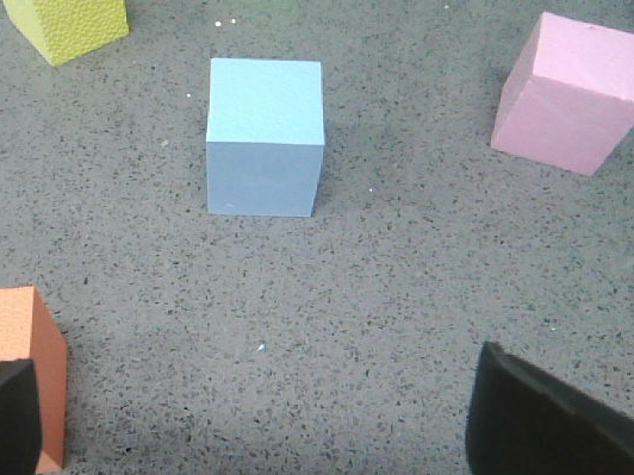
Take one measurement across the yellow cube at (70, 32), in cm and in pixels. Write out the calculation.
True size ≈ 6.9 cm
Edge pixels: (22, 32), (126, 32)
Size in pixels = 126 - 22 = 104 px
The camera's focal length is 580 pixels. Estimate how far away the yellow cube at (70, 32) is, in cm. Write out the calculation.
Distance = focal length · true size / size in pixels = 580 · 6.9 / 104 = 38.5 cm
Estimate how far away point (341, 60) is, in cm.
40.9
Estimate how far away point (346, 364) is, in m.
0.289
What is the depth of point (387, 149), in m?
0.367
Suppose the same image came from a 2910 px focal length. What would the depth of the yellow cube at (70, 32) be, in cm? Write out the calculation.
Distance = focal length · true size / size in pixels = 2910 · 6.9 / 104 = 193.1 cm
